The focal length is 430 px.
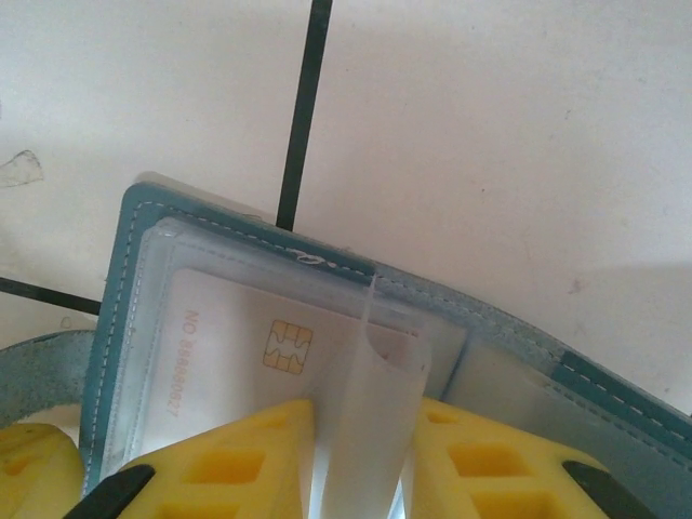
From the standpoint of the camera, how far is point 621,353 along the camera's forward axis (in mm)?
93

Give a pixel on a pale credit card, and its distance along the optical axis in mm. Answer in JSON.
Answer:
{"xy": [233, 341], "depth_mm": 91}

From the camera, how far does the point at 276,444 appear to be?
2.75 inches

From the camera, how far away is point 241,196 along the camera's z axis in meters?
0.094

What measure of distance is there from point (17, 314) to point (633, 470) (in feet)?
0.484

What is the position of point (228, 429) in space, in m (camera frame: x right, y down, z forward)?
(-0.021, 0.029, 0.076)

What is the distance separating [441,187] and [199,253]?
0.052m

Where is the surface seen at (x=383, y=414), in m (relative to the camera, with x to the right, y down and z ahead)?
(0.007, 0.029, 0.081)

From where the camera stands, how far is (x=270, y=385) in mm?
93

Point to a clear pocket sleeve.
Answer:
(373, 401)

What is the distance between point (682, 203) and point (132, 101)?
0.378 feet

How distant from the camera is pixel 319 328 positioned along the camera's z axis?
9.0 centimetres

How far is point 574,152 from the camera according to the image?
83mm

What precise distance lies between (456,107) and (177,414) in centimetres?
9.0

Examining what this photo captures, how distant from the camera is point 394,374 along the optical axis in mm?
80

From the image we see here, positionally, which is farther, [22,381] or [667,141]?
[22,381]

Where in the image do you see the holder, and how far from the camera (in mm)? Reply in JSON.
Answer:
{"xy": [114, 293], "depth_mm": 98}

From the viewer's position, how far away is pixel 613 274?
0.089m
